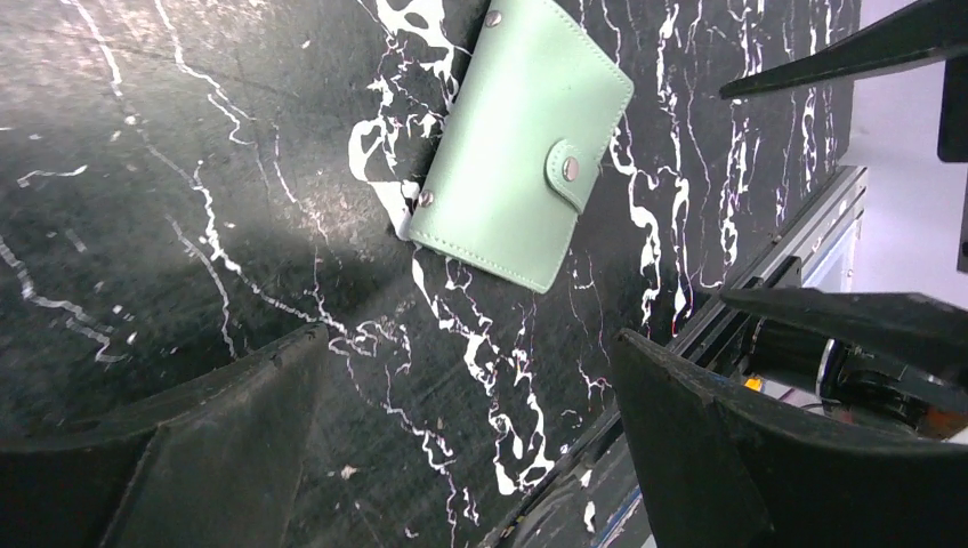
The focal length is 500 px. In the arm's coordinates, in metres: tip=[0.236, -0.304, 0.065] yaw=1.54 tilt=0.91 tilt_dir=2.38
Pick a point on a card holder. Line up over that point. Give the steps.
Card holder: at (546, 90)
Going straight down, the gripper lands at: (379, 299)
Gap right in the picture ~ 0.065 m
Gap up in the picture ~ 0.078 m
Picture right, in the arm's axes = (cos(yaw), sin(yaw)) = (cos(1.54), sin(1.54)) = (0.031, 1.000)
Picture up, in the arm's axes = (-sin(yaw), cos(yaw)) = (-1.000, 0.031)
Move = gap right * picture right + gap up * picture up = 0.065 * (0.031, 1.000) + 0.078 * (-1.000, 0.031) = (-0.076, 0.067) m
Goal = tip + move = (0.236, -0.304) + (-0.076, 0.067) = (0.160, -0.237) m
Length of the move = sqrt((-0.076)**2 + 0.067**2) = 0.101 m
Lined up before the move (within 0.02 m)? 0.101 >= 0.02, so no
